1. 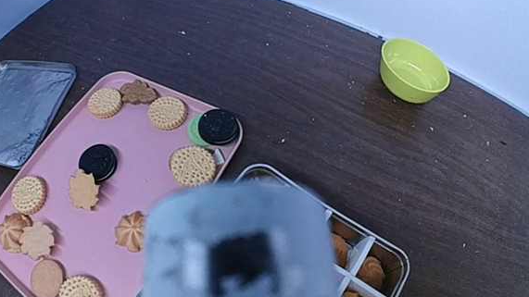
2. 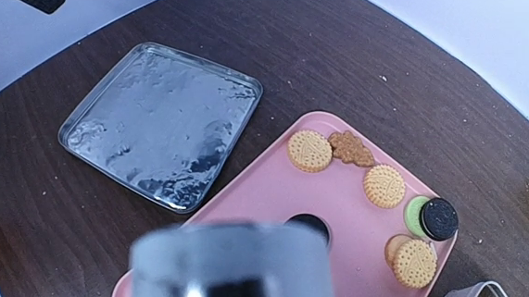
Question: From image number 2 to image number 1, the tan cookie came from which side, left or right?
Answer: Right

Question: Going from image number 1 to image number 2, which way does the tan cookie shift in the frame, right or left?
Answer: Right

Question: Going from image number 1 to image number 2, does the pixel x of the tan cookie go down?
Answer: No

